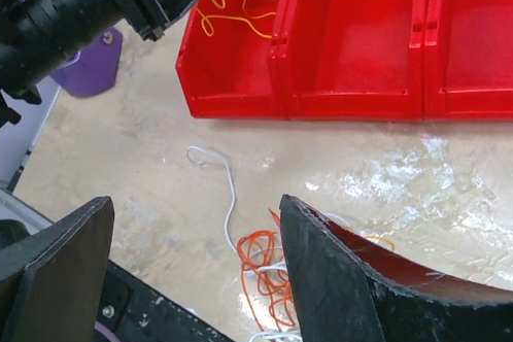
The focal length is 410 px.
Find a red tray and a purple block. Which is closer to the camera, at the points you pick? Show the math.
Red tray: at (472, 37), depth: about 36.0 cm
Purple block: at (88, 74), depth: about 59.6 cm
Compare the depths: 36.0 < 59.6
Closer to the camera: red tray
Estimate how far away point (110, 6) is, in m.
0.295
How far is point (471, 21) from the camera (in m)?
0.365
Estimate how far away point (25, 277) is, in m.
0.077
